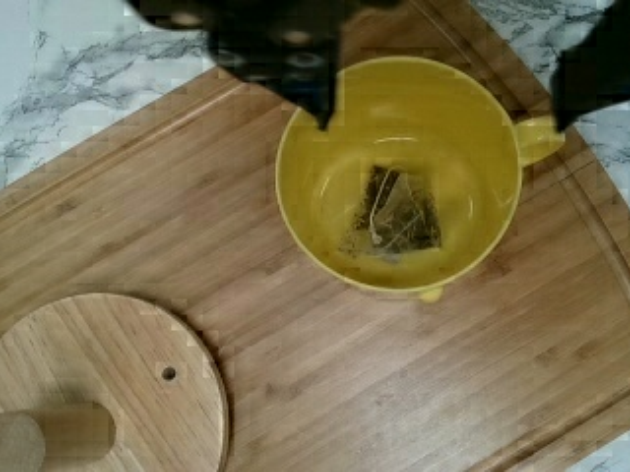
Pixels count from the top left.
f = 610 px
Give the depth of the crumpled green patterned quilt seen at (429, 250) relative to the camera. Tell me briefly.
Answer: I can't spot any crumpled green patterned quilt.
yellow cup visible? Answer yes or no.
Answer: yes
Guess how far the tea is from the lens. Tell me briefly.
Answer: The z-distance from the camera to the tea is 32.9 centimetres.
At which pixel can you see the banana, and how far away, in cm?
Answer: I can't see the banana here.
